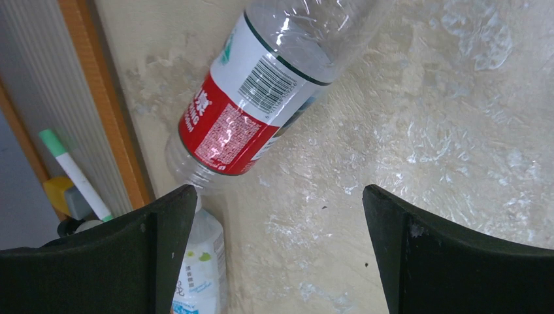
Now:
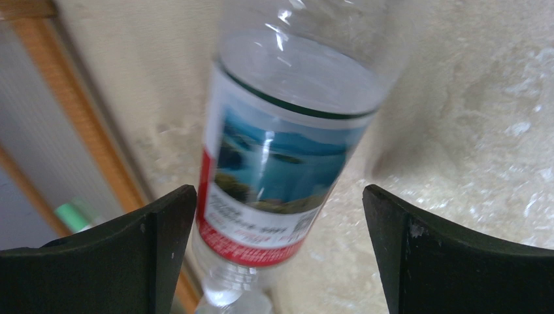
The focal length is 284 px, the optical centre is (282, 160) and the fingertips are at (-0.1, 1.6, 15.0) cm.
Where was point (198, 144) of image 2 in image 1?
[180, 75]
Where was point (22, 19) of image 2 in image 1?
out of view
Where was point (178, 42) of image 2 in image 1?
out of view
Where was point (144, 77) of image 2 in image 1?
[143, 12]
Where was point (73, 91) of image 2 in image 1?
[81, 12]
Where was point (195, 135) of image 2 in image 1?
[178, 66]
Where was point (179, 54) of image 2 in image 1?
out of view
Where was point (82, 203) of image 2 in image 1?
[66, 132]
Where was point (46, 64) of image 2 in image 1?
out of view
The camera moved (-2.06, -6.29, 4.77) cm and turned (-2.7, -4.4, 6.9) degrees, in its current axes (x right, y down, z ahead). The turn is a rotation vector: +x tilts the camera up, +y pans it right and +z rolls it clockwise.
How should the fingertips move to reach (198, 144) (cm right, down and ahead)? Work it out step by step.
Match in image 1: (180, 75)
Lens distortion: small
Corrected for the turn = (180, 75) rotated by (2.7, 4.4, -6.9) degrees = (193, 74)
Shift in y = 74 - 144 = -70 px
Pixels from centre = 74 - 160 = -86 px
Depth = (focal length * move down - pixels from centre * move ahead) / shift = (284 * (-6.29) - (-86) * 4.77) / (-70) = (-1786.36 - (-410.22)) / (-70) = -1376.14 / (-70) = 19.7 cm
Right of the camera = (x - centre x) * depth / focal length = (198 - 282) * 19.7 / 284 = -5.8 cm
Down from the camera = (y - centre y) * depth / focal length = (144 - 160) * 19.7 / 284 = -1.1 cm
Offset = (right, down, depth) - fingertips = (-5.8, -1.1, 19.7) - (-0.1, 1.6, 15.0) = (-5.7, -2.7, 4.7) cm
If I closed now, would that point be between the fingertips? no
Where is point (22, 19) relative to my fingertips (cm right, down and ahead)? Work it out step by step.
Match in image 1: out of view, so can't triangulate
Depth by eye ~ 16.0 cm
Right of the camera ~ -14.9 cm
Down from the camera ~ -8.1 cm
Offset = (right, down, depth) - fingertips = (-14.9, -8.1, 16.0) - (-0.1, 1.6, 15.0) = (-14.8, -9.7, 1.0) cm
If I closed now, would that point be between the fingertips? no
